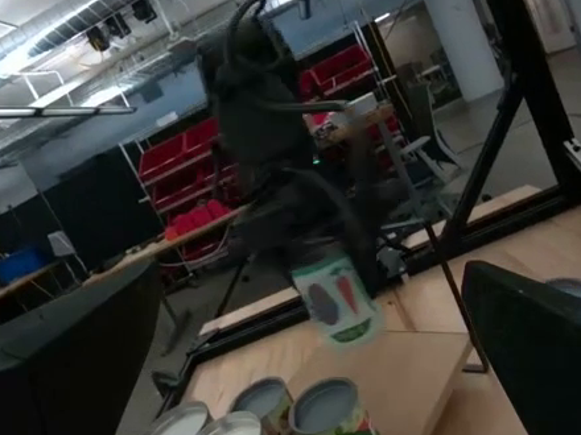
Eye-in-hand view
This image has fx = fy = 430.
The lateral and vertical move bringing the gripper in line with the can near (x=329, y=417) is 0.028 meters right and 0.234 meters down.
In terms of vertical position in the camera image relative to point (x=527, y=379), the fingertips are further up.
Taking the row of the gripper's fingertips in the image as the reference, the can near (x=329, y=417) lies below it.
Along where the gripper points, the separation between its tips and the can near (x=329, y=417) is 0.183 meters.
